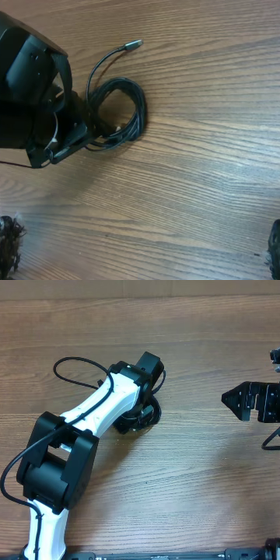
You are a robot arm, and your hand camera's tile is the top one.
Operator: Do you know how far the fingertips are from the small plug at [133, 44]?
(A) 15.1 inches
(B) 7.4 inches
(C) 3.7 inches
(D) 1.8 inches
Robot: A
